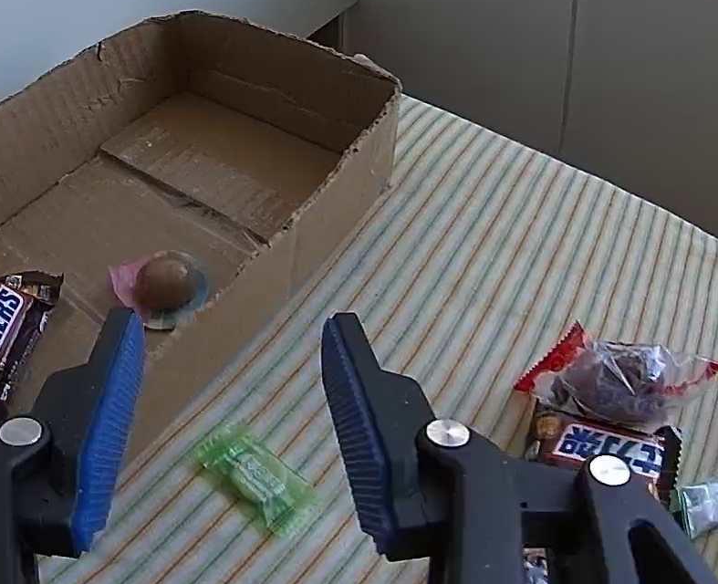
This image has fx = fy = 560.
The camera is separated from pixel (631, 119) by 59.4 cm.
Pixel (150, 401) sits 18.1 cm from the camera.
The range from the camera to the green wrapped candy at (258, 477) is 20.5 cm.
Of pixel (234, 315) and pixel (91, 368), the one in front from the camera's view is pixel (91, 368).
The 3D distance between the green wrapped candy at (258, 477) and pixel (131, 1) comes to 38.0 cm.
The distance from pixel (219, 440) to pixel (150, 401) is 4.0 cm.
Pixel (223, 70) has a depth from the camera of 32.2 cm.
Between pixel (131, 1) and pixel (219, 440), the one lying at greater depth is pixel (131, 1).
